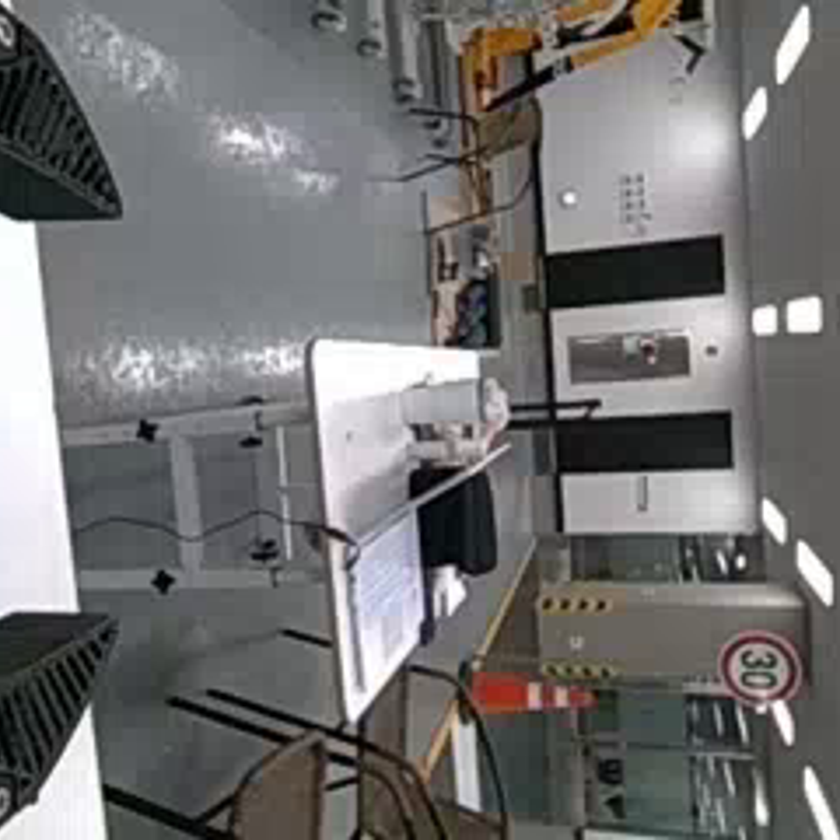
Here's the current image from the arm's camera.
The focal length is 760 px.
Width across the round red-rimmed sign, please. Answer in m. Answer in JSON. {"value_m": 0.46}
